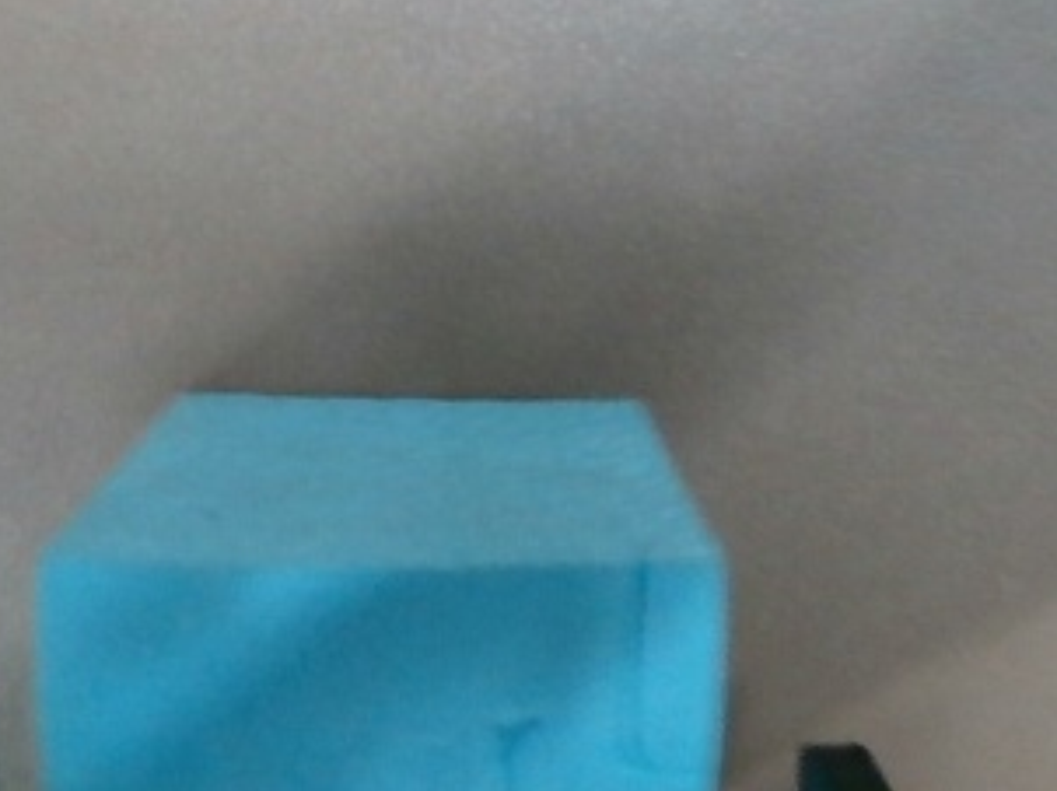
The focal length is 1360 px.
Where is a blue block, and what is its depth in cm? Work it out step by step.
Position in the image: (386, 652)
Opposite edges: (47, 750), (719, 750)
Size in the image = 719 - 47 = 672 px
Physical size ≈ 5.8 cm
Distance = focal length * physical size / size in the image = 1360 * 5.8 / 672 = 11.7 cm
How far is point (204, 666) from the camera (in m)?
0.116
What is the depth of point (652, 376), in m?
0.172
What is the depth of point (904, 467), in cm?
17.3
